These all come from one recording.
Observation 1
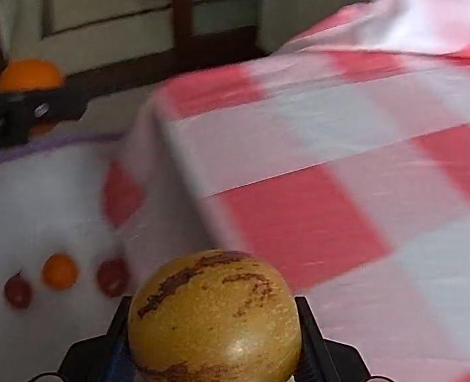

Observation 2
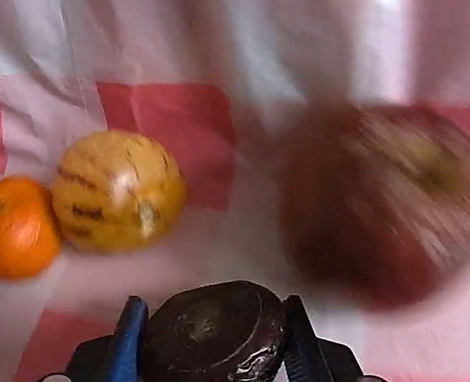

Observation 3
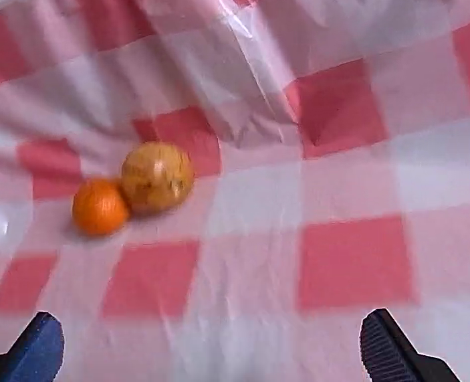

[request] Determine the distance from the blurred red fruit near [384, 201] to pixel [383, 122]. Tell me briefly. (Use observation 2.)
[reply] Looks like 2.5 cm.
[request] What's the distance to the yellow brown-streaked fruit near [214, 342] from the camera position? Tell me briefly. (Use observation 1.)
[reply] 8.4 cm.
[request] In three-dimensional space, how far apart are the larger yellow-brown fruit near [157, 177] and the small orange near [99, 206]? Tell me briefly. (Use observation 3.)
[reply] Looks like 4.5 cm.
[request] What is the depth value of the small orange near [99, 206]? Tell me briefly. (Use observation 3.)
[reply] About 25.6 cm.
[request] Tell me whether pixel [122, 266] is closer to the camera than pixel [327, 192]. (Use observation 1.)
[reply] no
